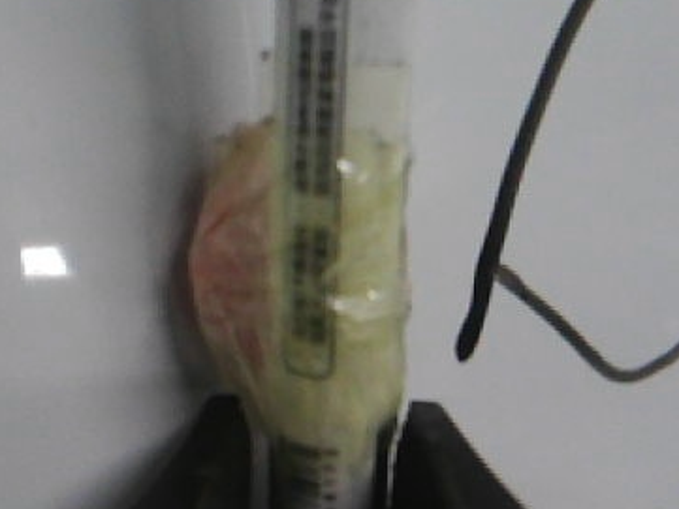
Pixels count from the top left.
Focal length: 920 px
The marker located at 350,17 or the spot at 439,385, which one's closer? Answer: The marker located at 350,17 is closer to the camera.
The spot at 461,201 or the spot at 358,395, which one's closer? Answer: The spot at 358,395 is closer to the camera.
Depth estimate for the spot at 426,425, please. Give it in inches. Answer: Depth: 4.2 in.
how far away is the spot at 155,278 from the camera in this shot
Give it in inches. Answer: Close to 4.6 in.
